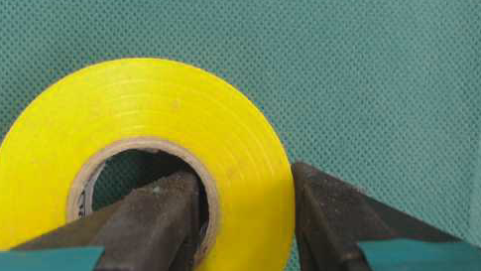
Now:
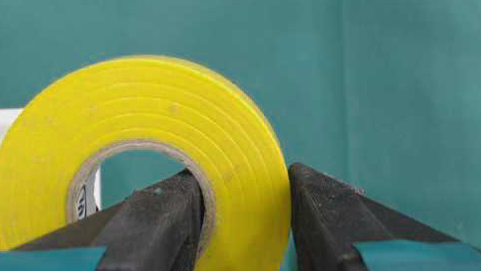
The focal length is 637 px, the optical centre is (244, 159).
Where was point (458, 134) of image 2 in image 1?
out of view
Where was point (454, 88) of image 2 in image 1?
out of view
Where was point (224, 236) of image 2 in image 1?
moved
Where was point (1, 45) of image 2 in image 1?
out of view
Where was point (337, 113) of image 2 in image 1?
[469, 11]
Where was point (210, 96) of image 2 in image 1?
moved
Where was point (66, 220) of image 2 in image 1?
moved
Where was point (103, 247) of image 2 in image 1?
on the gripper
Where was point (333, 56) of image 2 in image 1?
out of view
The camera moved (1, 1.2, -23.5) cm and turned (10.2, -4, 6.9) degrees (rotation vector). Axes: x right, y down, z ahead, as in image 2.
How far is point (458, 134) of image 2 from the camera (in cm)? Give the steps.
In image 1: out of view, so can't triangulate
Depth by eye ≈ 40.6 cm
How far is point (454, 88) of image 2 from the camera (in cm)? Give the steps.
In image 1: out of view, so can't triangulate
Depth by eye ≈ 40.8 cm
